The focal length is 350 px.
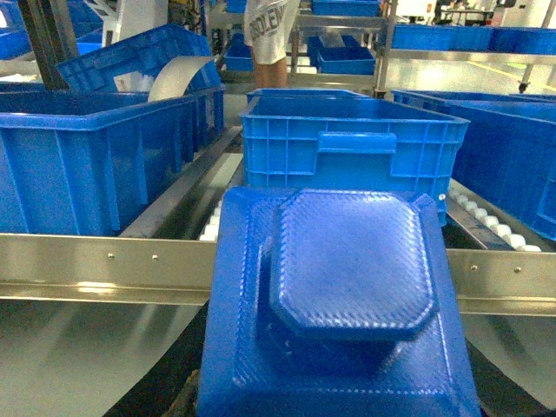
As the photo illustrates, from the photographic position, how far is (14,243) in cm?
44.9

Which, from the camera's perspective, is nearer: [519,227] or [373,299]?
[373,299]

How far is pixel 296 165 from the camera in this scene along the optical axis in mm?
493

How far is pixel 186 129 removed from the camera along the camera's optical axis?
0.809m

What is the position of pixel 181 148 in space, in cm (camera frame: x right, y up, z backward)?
(-23.1, 15.1, -77.7)

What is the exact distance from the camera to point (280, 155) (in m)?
0.488

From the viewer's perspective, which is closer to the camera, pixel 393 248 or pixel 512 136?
pixel 393 248

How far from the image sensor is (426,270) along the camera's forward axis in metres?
0.062

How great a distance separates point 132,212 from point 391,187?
393 millimetres

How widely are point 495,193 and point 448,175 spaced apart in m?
0.194

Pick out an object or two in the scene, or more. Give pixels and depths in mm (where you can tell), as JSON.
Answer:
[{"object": "steel rail", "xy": [105, 265], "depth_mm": 466}, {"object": "person", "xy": [270, 29]}, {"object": "crate", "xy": [347, 156], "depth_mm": 488}]

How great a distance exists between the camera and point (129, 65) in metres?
0.866

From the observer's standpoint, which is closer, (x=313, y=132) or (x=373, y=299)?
(x=373, y=299)

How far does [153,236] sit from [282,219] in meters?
0.449

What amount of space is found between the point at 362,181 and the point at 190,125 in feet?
1.593

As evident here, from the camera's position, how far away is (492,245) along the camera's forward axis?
1.612 ft

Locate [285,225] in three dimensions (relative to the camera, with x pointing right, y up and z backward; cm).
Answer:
(0.0, -0.2, -6.4)

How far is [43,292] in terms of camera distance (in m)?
0.478
